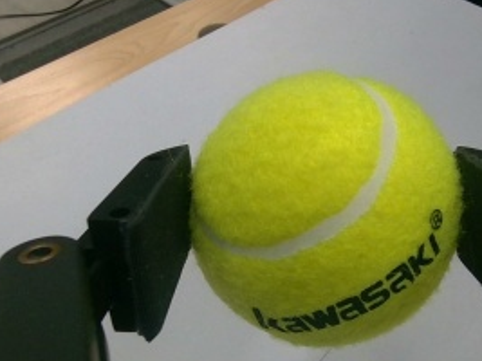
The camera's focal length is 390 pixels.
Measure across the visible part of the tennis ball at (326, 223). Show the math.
Physical size ≈ 5.3 cm
Edge pixels: (326, 73), (326, 345)
Size in pixels = 345 - 73 = 272 px
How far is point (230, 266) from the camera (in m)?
0.073
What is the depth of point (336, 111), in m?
0.068
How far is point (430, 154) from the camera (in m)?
0.071
